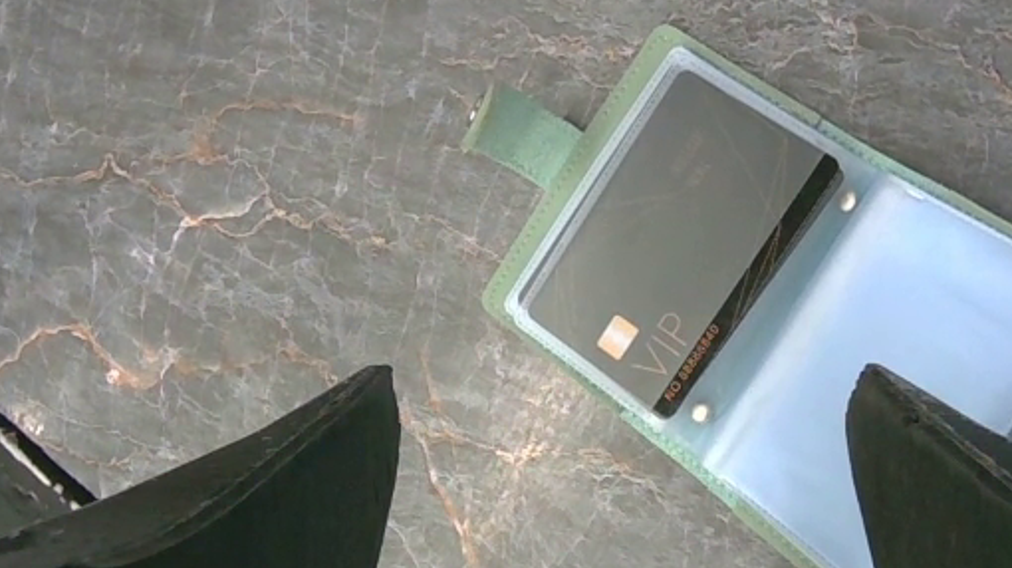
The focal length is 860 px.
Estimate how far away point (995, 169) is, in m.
0.23
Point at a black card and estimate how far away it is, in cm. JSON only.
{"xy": [687, 253], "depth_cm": 24.2}
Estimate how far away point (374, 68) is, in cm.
29.4
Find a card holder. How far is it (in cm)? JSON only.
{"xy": [985, 304], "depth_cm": 21.0}
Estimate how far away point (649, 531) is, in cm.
25.1
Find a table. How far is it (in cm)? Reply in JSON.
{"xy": [191, 4], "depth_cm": 32.2}
